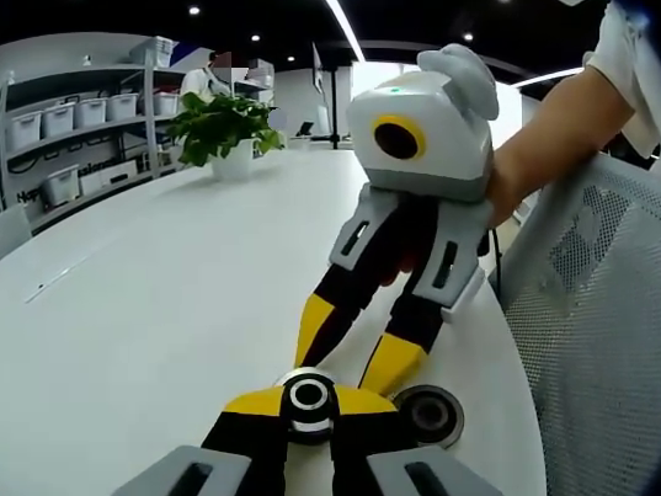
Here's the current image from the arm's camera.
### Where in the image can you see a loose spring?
I can't answer that: there isn't a loose spring in the photo.

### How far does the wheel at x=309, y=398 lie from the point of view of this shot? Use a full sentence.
The distance between the camera and the wheel at x=309, y=398 comes out to 0.112 meters.

